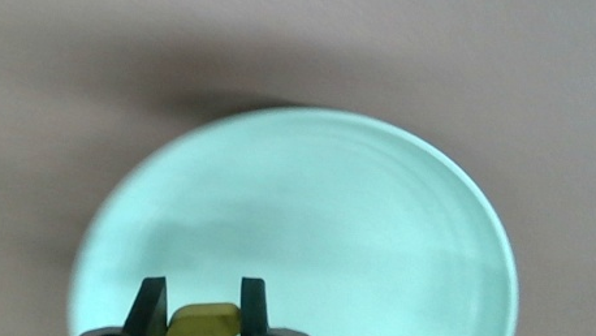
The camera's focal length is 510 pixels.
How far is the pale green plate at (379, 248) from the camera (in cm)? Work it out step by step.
Real size: about 18.3 cm
Edges: (104, 205), (516, 283)
Size in pixels = sqrt((516 - 104)^2 + (283 - 205)^2) = 419 px
Distance from the camera = focal length * real size / size in pixels = 510 * 18.3 / 419 = 22.3 cm
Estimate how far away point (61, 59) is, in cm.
22.2
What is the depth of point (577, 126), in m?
0.229
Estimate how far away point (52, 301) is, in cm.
25.0
